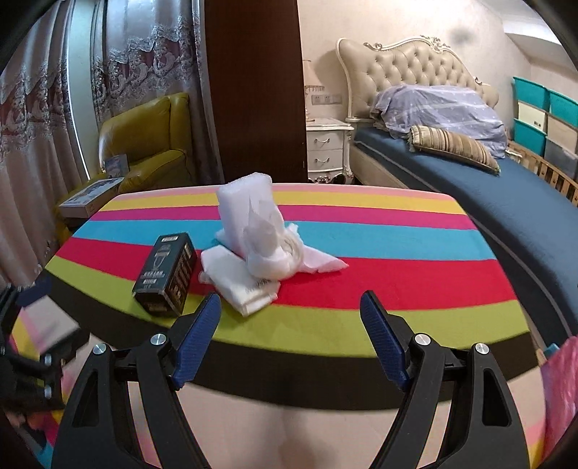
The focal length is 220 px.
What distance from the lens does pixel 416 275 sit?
200mm

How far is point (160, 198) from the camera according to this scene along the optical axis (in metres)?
0.399

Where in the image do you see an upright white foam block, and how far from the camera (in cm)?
(242,217), 20.5 cm

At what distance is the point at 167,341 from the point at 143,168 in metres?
1.120

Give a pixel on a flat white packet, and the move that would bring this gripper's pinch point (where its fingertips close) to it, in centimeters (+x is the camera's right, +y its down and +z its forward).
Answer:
(242,285), offset (-4.0, 0.1, 4.5)

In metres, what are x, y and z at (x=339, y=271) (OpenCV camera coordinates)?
(0.048, 0.033, 0.216)

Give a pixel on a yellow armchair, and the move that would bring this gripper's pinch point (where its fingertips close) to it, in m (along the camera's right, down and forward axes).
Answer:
(148, 144), offset (-0.965, -0.671, 1.053)

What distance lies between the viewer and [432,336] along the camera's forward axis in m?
0.146

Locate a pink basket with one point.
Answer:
[560, 390]

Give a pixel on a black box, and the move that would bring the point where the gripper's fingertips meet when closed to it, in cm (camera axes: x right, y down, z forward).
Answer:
(166, 272), offset (-11.0, -0.7, 4.2)

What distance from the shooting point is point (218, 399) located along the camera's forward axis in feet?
0.399

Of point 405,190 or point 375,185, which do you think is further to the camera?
point 375,185

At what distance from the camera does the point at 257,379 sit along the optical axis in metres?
0.136

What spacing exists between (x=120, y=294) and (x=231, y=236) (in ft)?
0.521

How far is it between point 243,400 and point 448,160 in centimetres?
125.2

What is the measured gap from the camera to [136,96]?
1222 mm

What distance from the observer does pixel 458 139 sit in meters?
0.842

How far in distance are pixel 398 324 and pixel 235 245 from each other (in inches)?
7.18

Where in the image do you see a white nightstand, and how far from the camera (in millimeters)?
(327, 152), 1464 millimeters

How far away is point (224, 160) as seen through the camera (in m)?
0.645

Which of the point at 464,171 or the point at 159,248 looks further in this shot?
the point at 464,171

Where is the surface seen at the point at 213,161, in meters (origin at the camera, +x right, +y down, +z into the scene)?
(-0.610, -0.606, 1.607)

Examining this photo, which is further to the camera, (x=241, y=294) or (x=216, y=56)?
(x=216, y=56)
